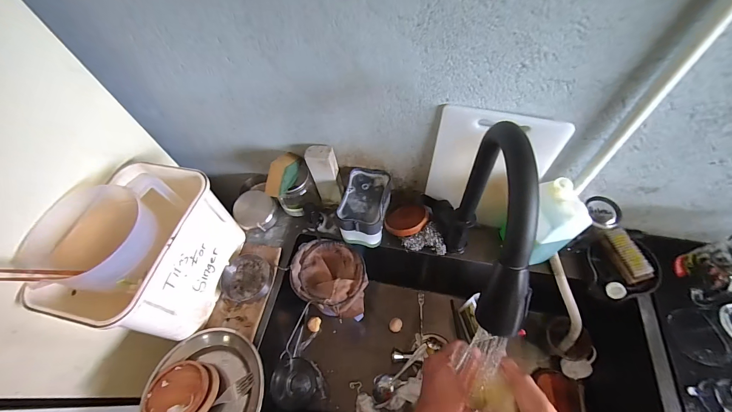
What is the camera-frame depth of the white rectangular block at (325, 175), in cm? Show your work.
Edge pixels: (316, 145), (335, 204)
Physical size parallel to the image plane ≈ 13.9 cm
Size in pixels = √((335 − 316)² + (204 − 145)²) = 62 px
Focal length ≈ 310 px
Distance from the camera = focal length × physical size / size in pixels = 310 × 13.9 / 62 = 69.5 cm
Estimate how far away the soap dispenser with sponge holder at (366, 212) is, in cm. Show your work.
Edge pixels: (370, 168), (354, 244)
Physical size parallel to the image plane ≈ 16.6 cm
Size in pixels = √((370 − 354)² + (244 − 168)²) = 78 px
Distance from the camera = focal length × physical size / size in pixels = 310 × 16.6 / 78 = 66.0 cm
